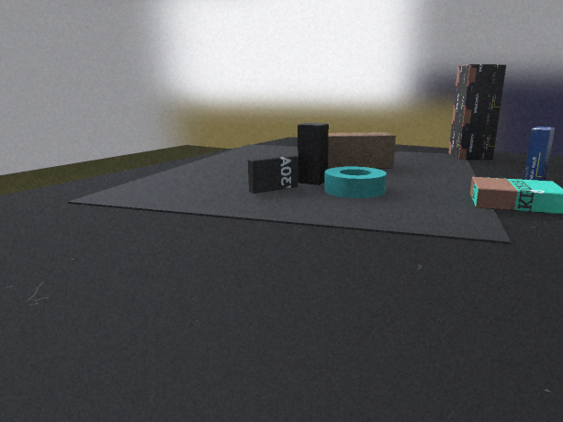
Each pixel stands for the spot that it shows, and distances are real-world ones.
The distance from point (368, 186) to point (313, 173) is 0.075 m.
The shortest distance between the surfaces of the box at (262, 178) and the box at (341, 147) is 0.080 m.
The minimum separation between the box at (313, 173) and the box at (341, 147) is 0.046 m.
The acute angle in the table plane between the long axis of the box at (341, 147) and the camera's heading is 82 degrees.
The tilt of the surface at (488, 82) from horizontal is 90 degrees.
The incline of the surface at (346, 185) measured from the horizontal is 90 degrees.
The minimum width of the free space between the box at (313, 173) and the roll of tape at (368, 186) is 0.011 m.
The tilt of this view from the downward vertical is 73 degrees.
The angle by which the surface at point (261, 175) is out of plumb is 0 degrees.
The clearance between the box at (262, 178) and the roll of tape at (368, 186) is 0.029 m.
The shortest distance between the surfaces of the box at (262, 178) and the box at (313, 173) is 0.011 m.
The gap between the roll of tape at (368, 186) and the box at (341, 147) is 0.077 m.
